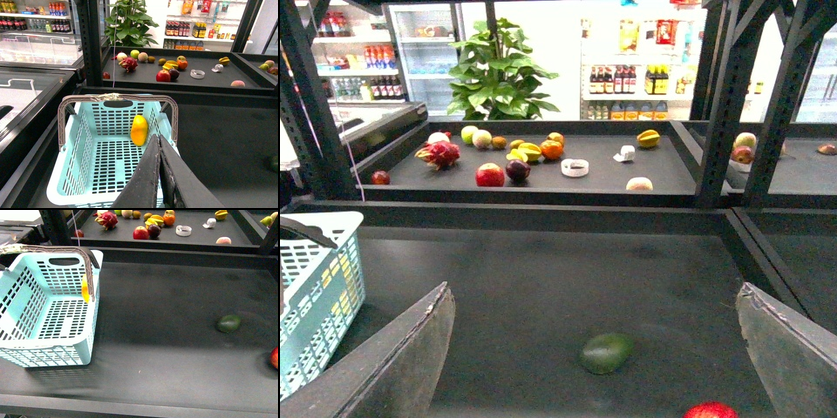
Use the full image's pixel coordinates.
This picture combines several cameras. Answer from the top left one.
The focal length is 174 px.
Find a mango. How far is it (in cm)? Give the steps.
Pixel: (139, 130)
Edges: (136, 145), (142, 116)
Apparent span = √((142 − 136)² + (145 − 116)²) = 30 px
Actual span ≈ 11.9 cm
Distance from the camera = focal length × actual span ÷ apparent span = 174 × 11.9 ÷ 30 = 69.0 cm
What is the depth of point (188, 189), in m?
0.061
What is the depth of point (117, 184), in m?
0.546
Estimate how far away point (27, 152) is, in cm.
53.7
